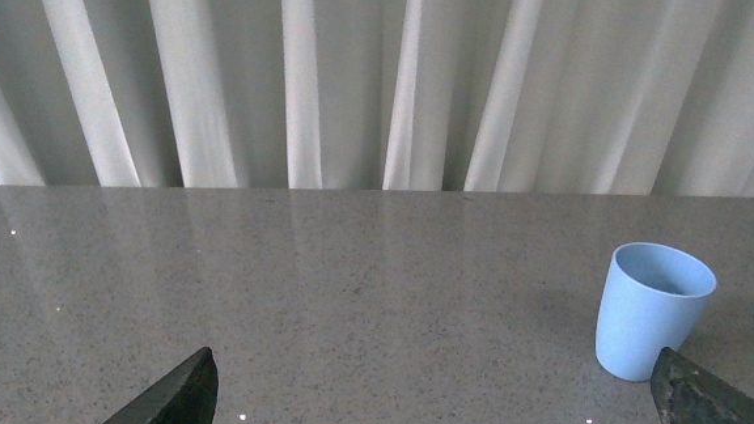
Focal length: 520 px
How long is the blue cup near (635,316) please?
(a) 12 centimetres
(b) 19 centimetres
(c) 31 centimetres
(a) 12 centimetres

What's the z-distance of the blue cup near (635,316) from the camera?
(a) 69 centimetres
(b) 40 centimetres
(b) 40 centimetres

